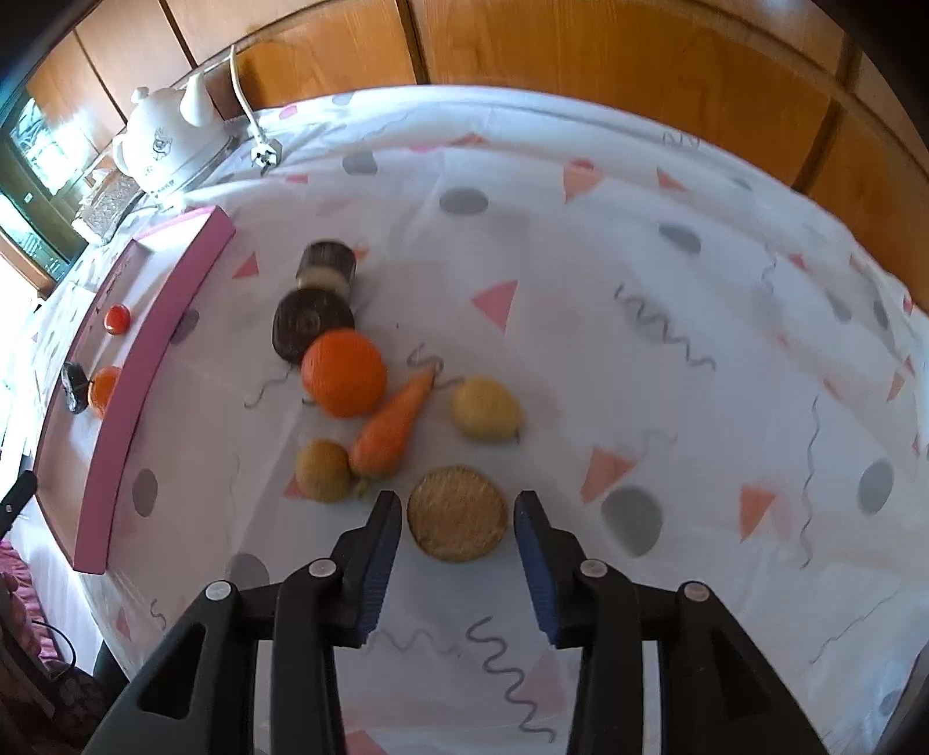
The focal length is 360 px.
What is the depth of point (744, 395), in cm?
13.9
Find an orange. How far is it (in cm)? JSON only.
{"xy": [343, 373], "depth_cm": 13.8}
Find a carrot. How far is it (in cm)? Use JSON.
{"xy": [375, 455], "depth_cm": 13.8}
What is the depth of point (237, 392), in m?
0.17
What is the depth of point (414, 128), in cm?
24.2
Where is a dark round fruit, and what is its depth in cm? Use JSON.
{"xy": [308, 313], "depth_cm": 15.9}
